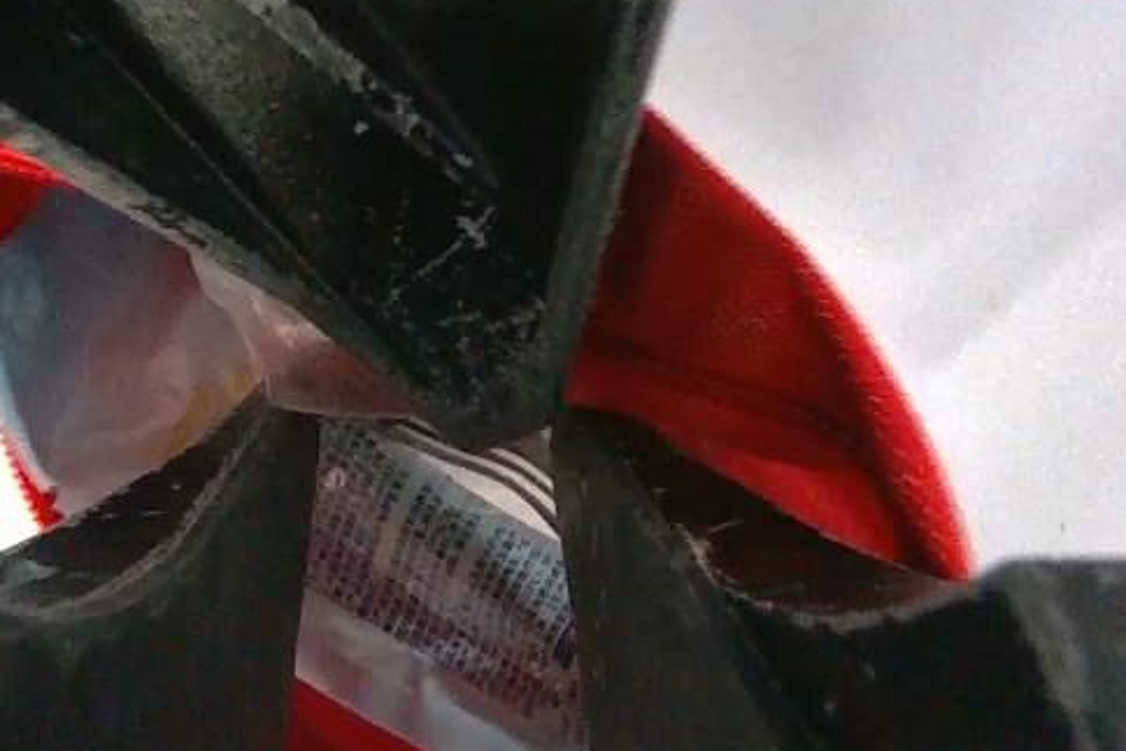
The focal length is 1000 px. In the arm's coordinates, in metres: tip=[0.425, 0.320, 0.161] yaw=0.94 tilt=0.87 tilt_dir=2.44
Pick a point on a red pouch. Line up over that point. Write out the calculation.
Red pouch: at (727, 349)
Where the gripper would land: (432, 381)
Gap right in the image ≈ 0.025 m
Gap up in the image ≈ 0.010 m
Image right, in the arm's axes = (cos(yaw), sin(yaw)) = (cos(0.94), sin(0.94)) = (0.590, 0.808)
Image up, in the arm's axes = (-sin(yaw), cos(yaw)) = (-0.808, 0.590)
Move = gap right · image right + gap up · image up = 0.025 · (0.590, 0.808) + 0.010 · (-0.808, 0.590) = (0.007, 0.026) m
Goal = tip + move = (0.425, 0.320) + (0.007, 0.026) = (0.432, 0.346) m
Distance to move = √(0.007² + 0.026²) = 0.027 m
Lined up before the move (within 0.02 m)? 0.027 ≥ 0.02, so no
